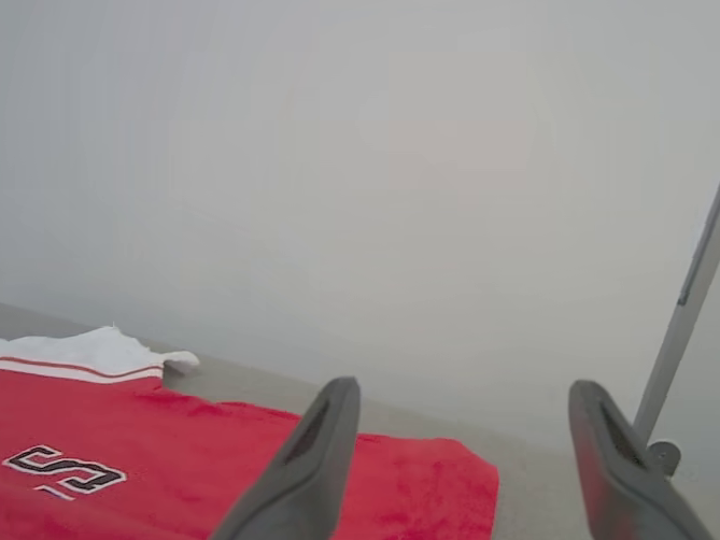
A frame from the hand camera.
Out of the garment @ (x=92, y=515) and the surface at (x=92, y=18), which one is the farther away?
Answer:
the surface at (x=92, y=18)
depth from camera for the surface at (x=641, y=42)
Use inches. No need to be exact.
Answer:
17 in
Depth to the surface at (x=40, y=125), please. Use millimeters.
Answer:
685 mm
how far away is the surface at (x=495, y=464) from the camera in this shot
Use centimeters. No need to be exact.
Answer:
35 cm
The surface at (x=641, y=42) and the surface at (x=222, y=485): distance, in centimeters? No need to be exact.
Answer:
47 cm
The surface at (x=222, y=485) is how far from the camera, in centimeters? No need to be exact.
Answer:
32 cm
